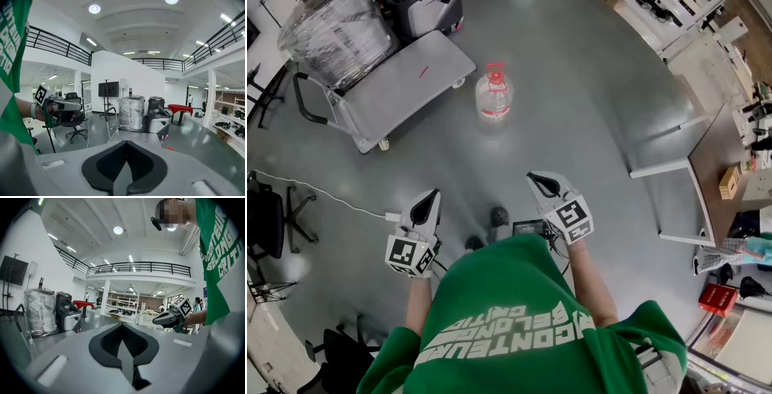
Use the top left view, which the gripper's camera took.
- Please tell me the depth of the deck located at (139, 136) as seen from the camera. Measure in m. Tell me briefly.
- I'd say 1.41 m.
- What's the depth to pixel (89, 82), in m? Tell me briefly.
- Pixel (89, 82) sits about 5.64 m away.
- Determine the additional camera distance of pixel (156, 45) over pixel (130, 125). Measure in m. Tell me briefly.
- Pixel (156, 45) sits 3.56 m further back.
- What is the distance between the camera and pixel (79, 51), in m? Tell me briefly.
- 3.28 m.
- Pixel (181, 146) closer than 2.6 m to the lens?
- Yes
- Okay, pixel (64, 106) versus pixel (84, 142): which one's closer to the camera? Tell me briefly.
- Pixel (64, 106) is in front.
- Length of the straight line joining the deck located at (139, 136) and pixel (156, 45), in m? Tell me briefly.
- About 7.44 m apart.
